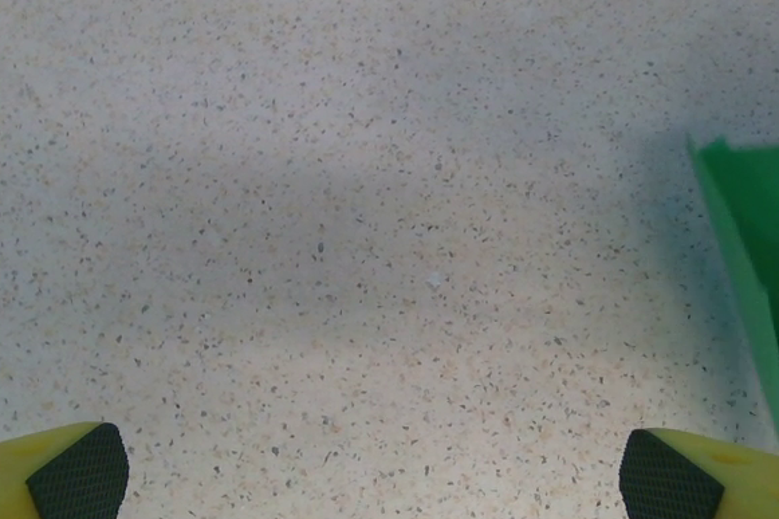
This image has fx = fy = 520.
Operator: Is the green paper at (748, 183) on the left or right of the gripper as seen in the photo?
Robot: Right.
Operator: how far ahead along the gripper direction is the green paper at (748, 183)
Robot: Approx. 8.8 inches.
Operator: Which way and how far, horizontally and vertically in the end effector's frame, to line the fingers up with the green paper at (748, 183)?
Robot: Right 8.6 inches; down 0.9 inches.
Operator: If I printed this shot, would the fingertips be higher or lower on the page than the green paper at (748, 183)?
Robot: Lower.
